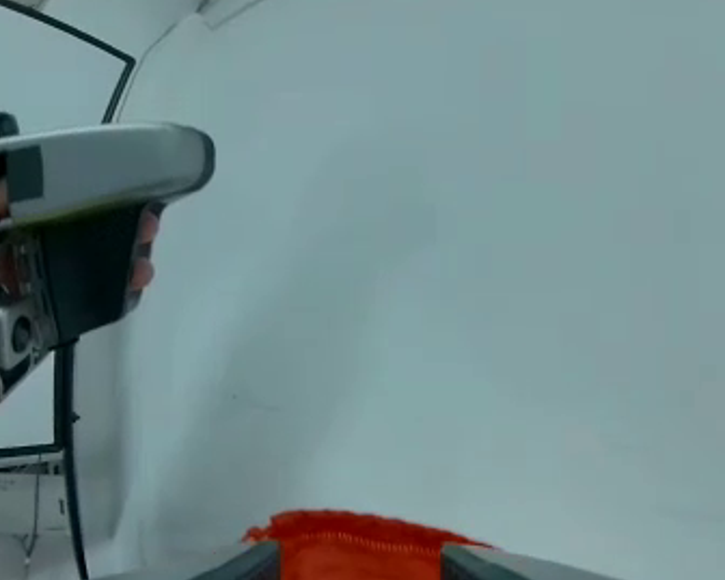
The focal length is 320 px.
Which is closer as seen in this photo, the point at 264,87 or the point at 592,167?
the point at 592,167

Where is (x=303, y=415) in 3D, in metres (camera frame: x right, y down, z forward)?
(-0.093, 0.189, 0.465)

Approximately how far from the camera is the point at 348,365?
1.490 feet

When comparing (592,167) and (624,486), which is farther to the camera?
(592,167)

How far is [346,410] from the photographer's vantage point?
437 millimetres

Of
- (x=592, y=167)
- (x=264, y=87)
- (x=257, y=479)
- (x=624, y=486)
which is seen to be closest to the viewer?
(x=624, y=486)

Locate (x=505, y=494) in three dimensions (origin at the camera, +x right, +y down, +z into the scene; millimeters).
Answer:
(178, 237, 317)

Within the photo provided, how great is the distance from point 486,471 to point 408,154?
0.462 meters

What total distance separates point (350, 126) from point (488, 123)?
229mm

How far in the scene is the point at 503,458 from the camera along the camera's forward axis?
1.093 feet

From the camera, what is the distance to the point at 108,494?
2.241 feet

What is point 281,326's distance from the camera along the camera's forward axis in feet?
1.718

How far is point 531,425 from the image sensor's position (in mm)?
332

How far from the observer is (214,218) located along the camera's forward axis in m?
0.671

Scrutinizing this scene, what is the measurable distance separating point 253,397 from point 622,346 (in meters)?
0.545

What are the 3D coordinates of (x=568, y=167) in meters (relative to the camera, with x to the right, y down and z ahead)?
(0.265, -0.174, 0.396)

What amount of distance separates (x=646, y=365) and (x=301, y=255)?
508mm

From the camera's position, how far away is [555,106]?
422 millimetres

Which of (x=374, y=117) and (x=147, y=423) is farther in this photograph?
(x=147, y=423)

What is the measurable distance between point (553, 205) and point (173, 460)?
83.0 centimetres

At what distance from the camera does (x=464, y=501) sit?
13.14 inches

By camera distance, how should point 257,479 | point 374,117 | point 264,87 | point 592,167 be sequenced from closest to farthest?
point 592,167
point 257,479
point 374,117
point 264,87

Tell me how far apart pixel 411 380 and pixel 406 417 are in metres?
0.049
